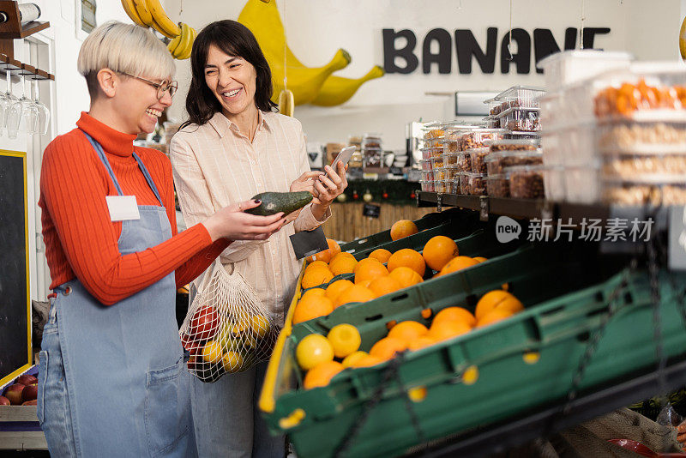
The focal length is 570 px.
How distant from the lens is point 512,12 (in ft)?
23.7

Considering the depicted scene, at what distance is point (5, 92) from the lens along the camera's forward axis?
3.29 m

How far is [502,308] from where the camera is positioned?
1.07 metres

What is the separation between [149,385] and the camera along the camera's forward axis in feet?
4.98

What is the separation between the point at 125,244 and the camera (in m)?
1.44

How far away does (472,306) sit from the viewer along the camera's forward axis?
4.08 ft

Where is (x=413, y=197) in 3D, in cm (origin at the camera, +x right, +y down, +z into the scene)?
(62, -27, 493)

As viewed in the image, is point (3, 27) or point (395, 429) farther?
point (3, 27)

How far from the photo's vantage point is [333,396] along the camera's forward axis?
2.83ft

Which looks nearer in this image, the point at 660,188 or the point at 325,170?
the point at 660,188

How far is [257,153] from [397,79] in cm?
557

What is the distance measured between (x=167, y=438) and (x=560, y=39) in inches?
285

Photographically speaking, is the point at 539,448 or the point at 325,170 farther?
the point at 325,170

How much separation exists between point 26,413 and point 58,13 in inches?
121

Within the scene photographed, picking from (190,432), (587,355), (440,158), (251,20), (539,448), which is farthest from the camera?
(251,20)

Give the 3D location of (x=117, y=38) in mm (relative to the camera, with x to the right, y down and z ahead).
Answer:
(-556, -471, 1399)

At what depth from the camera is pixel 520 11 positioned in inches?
284

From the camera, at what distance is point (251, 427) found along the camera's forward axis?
6.97ft

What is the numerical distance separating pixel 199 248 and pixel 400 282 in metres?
0.52

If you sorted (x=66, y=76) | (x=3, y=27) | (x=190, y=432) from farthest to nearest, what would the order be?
(x=66, y=76) → (x=3, y=27) → (x=190, y=432)

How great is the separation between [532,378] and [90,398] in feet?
3.58

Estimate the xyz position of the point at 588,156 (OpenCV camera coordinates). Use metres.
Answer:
(0.41, -0.12, 0.95)

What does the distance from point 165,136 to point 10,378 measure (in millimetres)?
2475
